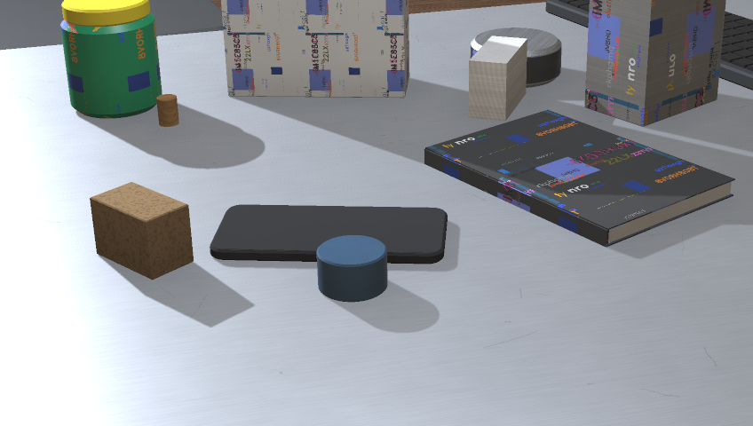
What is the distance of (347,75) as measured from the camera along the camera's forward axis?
115.7 centimetres

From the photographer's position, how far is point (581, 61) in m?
1.245

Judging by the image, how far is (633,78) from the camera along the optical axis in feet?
3.517

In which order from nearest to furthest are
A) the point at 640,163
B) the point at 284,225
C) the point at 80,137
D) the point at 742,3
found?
the point at 284,225, the point at 640,163, the point at 80,137, the point at 742,3

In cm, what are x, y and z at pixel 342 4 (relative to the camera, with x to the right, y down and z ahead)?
(-3.0, -18.4, 113.0)

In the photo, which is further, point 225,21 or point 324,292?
point 225,21

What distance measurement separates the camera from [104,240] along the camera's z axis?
0.869 meters

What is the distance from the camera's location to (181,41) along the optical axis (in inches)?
52.75

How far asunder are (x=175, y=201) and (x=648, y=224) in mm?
328

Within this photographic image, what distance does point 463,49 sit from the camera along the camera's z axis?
50.81 inches

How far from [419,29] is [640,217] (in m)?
0.526

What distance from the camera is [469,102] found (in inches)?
43.46

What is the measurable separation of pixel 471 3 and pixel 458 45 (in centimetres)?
288.7

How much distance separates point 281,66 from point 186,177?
197mm

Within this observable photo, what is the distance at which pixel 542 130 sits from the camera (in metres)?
1.040

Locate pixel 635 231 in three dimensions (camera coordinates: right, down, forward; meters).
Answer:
(0.180, 0.013, 0.890)

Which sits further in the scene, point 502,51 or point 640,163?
point 502,51
